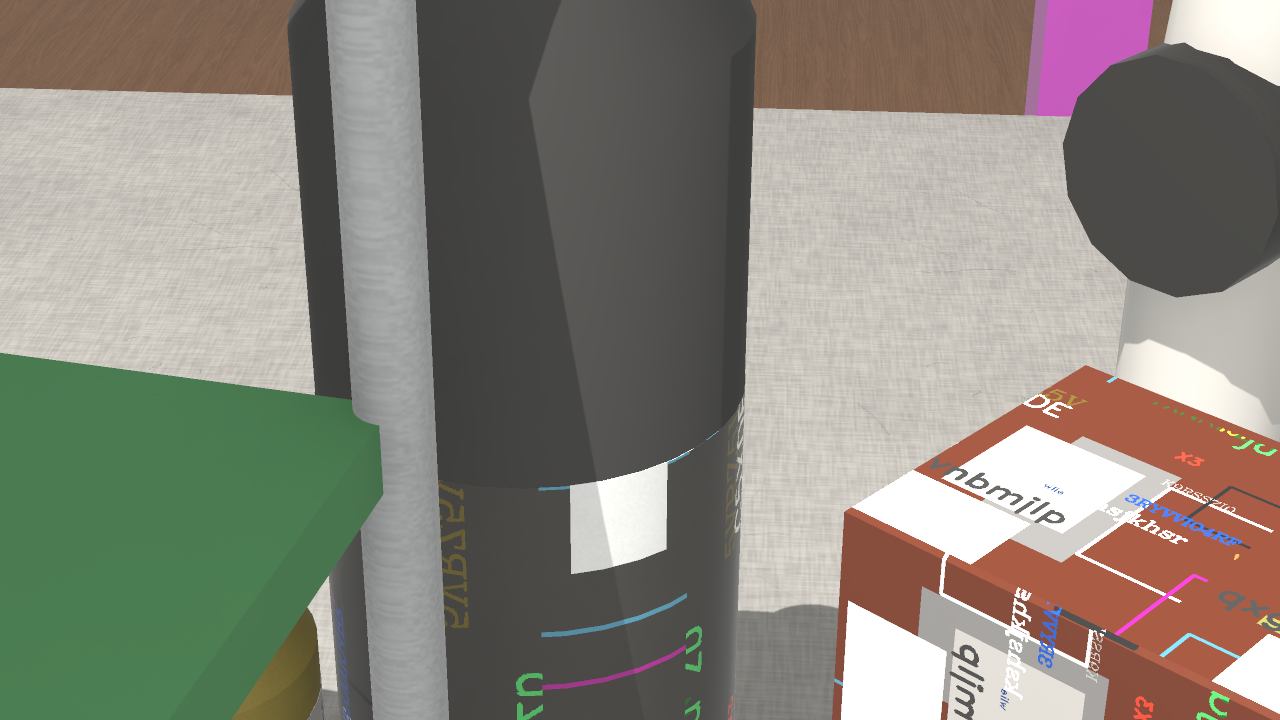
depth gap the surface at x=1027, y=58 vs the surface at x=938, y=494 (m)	2.840
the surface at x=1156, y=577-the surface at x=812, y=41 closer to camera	surface at x=1156, y=577
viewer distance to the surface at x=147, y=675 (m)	0.304
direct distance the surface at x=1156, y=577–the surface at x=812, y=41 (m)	2.966
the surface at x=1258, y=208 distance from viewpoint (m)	0.540
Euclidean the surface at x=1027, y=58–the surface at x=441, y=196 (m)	2.877
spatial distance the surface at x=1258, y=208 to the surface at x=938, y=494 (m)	0.250
